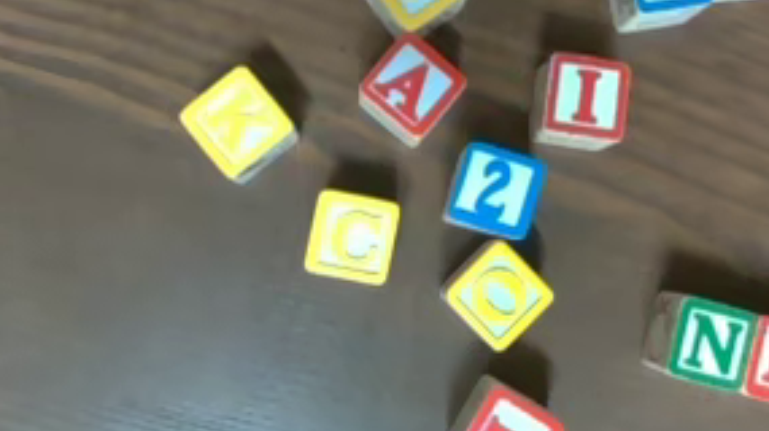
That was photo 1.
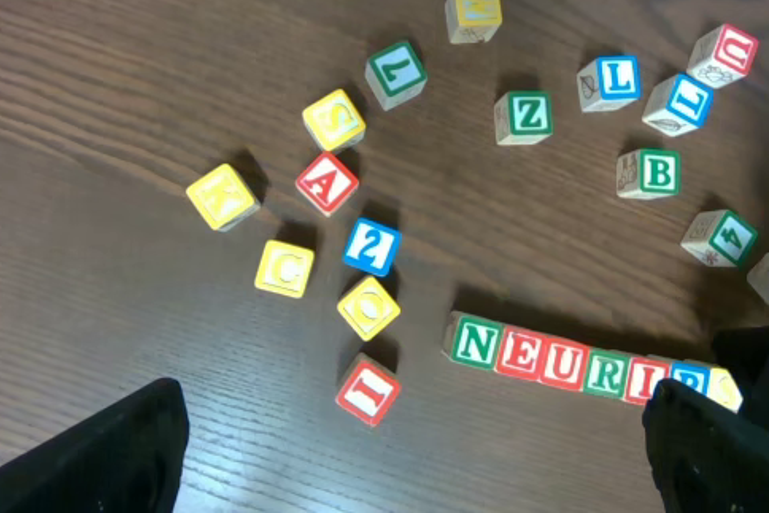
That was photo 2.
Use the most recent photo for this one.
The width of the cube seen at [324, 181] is 3.1 centimetres.
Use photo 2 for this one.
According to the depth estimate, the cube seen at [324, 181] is 32.0 centimetres from the camera.
